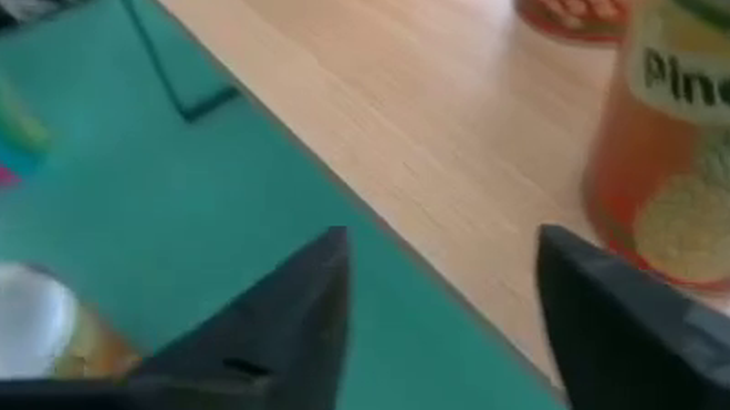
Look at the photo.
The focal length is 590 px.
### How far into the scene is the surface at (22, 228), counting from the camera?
40.7 centimeters, roughly.

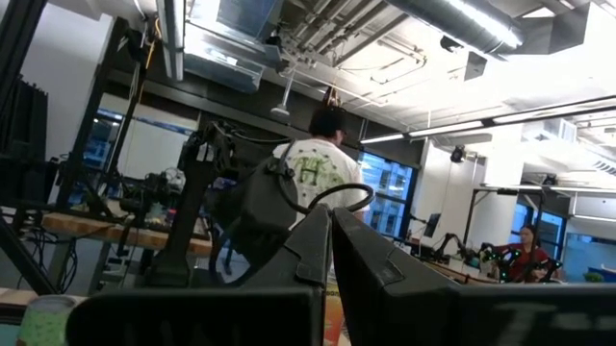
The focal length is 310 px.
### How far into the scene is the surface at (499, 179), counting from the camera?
475.2 centimeters, roughly.

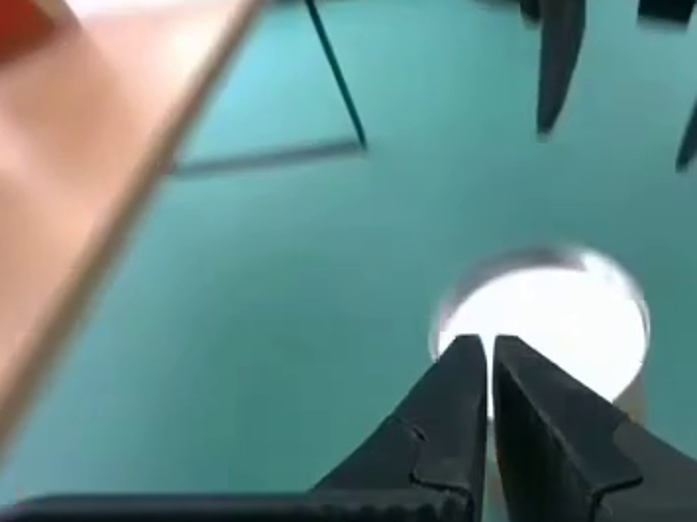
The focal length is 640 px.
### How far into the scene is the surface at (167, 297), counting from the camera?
40.9 centimeters, roughly.

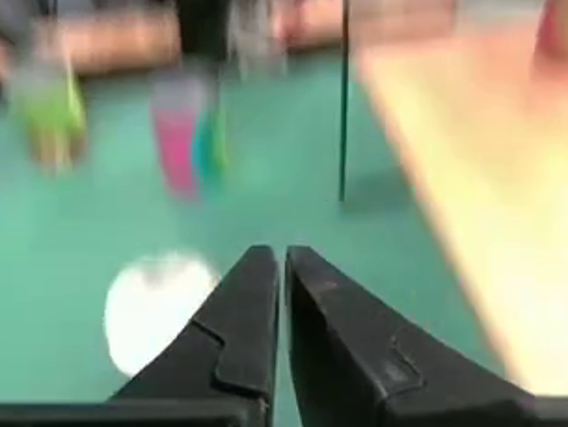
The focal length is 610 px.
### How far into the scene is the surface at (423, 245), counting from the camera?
47.3 centimeters, roughly.

